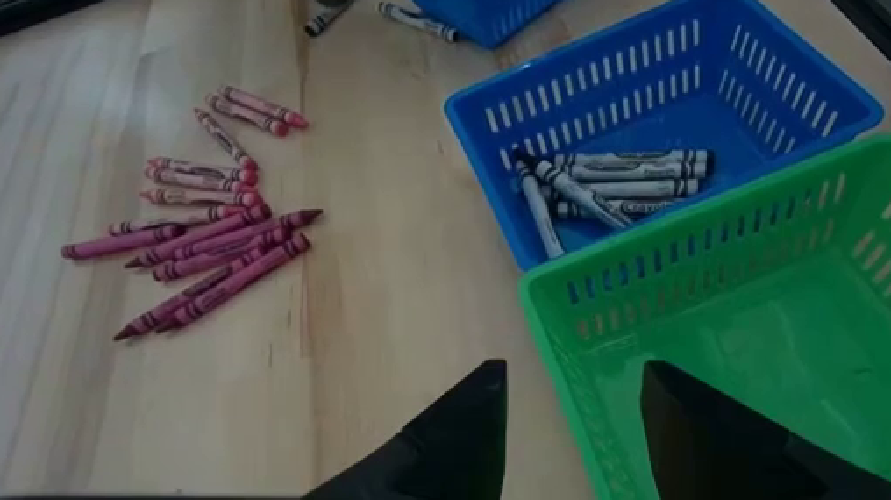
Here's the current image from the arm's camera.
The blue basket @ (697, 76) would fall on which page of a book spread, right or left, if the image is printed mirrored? left
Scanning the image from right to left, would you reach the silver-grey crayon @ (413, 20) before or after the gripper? after
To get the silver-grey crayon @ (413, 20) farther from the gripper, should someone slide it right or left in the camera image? left
